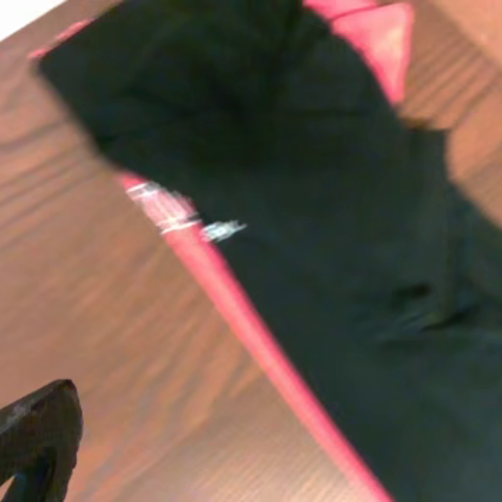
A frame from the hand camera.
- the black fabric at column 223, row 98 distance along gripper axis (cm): 29
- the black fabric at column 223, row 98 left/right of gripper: left
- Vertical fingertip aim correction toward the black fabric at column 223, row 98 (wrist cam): up
